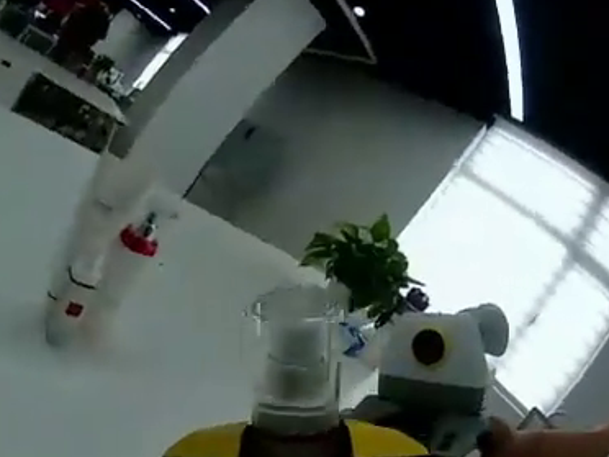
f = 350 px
Find the distance between the white tube at (79,287) and the camera. In m, please.
0.253 meters
Give the 3D distance separating the white tube at (79,287) and pixel (516,15). In m, please.
2.137 meters
is pixel (469,180) nearer to camera compared to the potted plant at (365,262)
Write 1 for yes and 0 for no.
0
Pixel (349,159) — depth in m?
3.062 meters
Checking: how far is the red-capped bottle at (130,267) from my camera right now in m?
0.308 meters
How far is it from the potted plant at (365,262) over to the red-capped bottle at (130,267) in m?
0.824 meters
Pixel (356,120) is less than 6 meters from camera, true? Write 1 for yes and 0 for no.
1
Which has the larger distance to the camera, pixel (164,305) or pixel (516,15)?
pixel (516,15)
